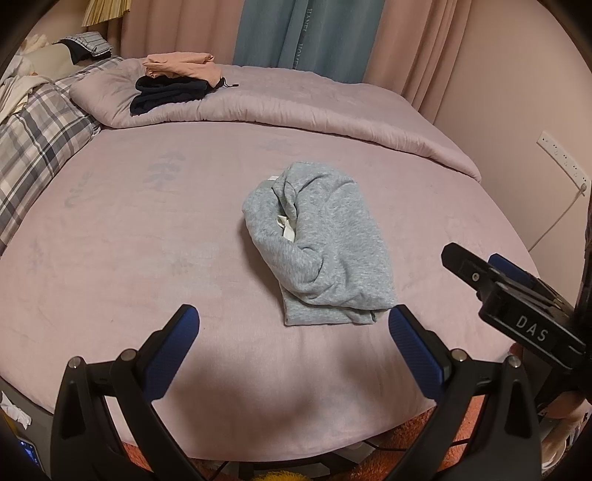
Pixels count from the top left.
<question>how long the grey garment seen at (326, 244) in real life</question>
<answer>Somewhere around 23.2 cm.</answer>
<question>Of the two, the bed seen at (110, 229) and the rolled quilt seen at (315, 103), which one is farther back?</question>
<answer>The rolled quilt, I'd say.</answer>
